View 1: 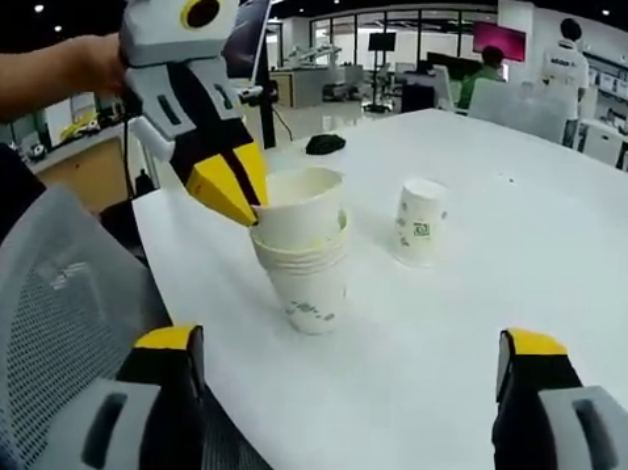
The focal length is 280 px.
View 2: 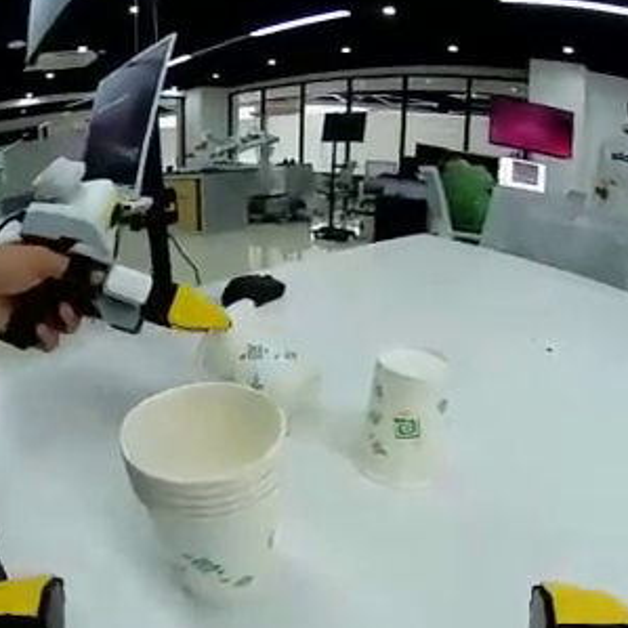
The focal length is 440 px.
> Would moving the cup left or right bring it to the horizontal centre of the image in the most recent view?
right
